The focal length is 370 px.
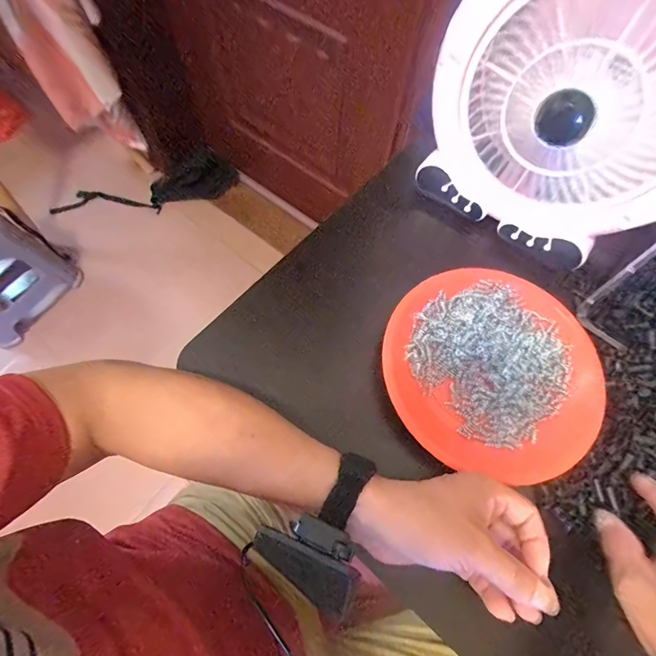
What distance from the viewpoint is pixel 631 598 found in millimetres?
237

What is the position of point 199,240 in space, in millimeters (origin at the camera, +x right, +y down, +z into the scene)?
(-484, -331, 1388)

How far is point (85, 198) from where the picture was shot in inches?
48.39

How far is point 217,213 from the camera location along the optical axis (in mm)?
1376

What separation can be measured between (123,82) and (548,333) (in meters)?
1.112

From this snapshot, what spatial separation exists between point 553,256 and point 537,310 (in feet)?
0.217

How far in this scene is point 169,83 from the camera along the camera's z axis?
40.88 inches

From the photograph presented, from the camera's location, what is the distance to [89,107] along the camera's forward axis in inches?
37.78

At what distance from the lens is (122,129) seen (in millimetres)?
1165

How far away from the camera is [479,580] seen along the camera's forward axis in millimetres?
273

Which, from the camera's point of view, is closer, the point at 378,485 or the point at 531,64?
the point at 378,485

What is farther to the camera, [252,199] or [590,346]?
[252,199]

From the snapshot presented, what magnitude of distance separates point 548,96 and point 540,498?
1.083 ft

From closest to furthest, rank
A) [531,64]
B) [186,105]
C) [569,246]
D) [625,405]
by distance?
[531,64] < [625,405] < [569,246] < [186,105]

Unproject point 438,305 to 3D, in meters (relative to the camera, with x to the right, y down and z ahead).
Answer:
(0.109, -0.022, 0.364)

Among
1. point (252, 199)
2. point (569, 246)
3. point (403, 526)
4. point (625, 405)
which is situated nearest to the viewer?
point (403, 526)

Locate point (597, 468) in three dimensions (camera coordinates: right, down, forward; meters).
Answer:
(0.234, 0.122, 0.320)

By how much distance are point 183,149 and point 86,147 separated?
0.302 m

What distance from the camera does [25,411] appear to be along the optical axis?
0.782 feet

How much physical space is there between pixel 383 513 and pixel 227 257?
54.10 inches

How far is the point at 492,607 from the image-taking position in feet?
0.857

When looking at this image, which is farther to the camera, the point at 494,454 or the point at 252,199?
the point at 252,199

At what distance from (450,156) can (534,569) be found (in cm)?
37.2
